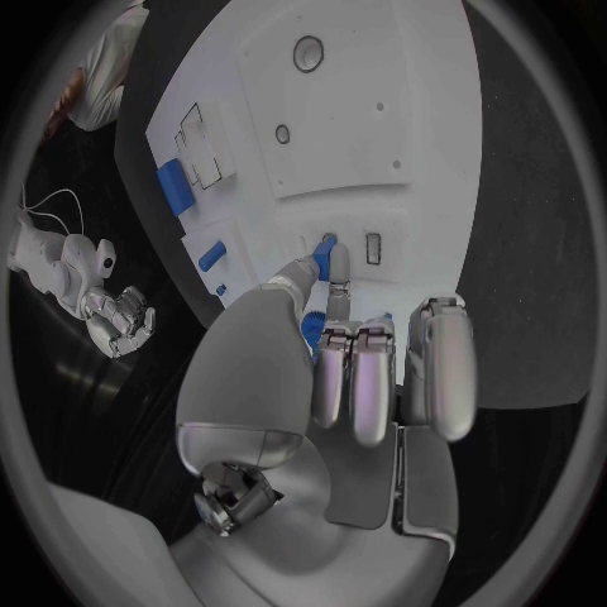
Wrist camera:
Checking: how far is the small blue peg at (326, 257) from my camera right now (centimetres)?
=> 12.6 cm
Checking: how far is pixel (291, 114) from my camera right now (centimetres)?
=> 9.2 cm
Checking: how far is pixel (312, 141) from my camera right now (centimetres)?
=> 9.8 cm
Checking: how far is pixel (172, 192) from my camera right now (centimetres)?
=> 16.5 cm
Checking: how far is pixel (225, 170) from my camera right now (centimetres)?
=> 13.5 cm
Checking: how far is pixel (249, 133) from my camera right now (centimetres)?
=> 11.8 cm
